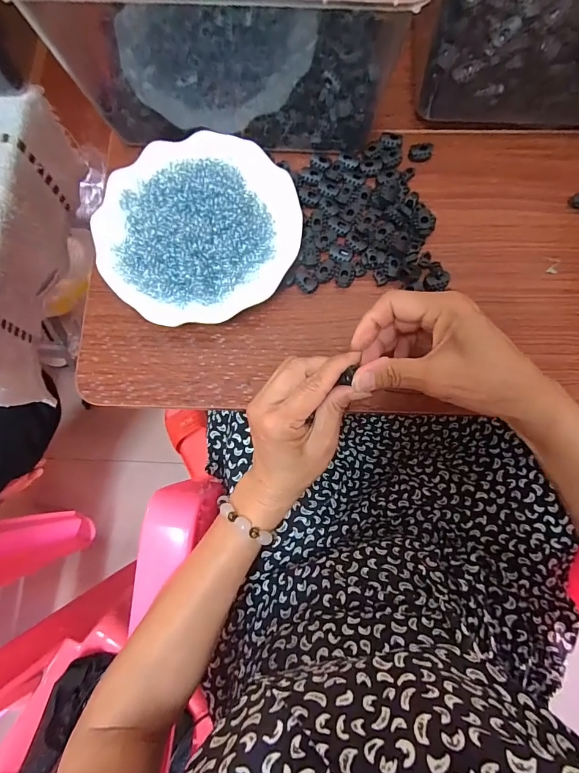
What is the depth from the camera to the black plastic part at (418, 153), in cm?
37.5
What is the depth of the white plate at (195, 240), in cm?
34.6
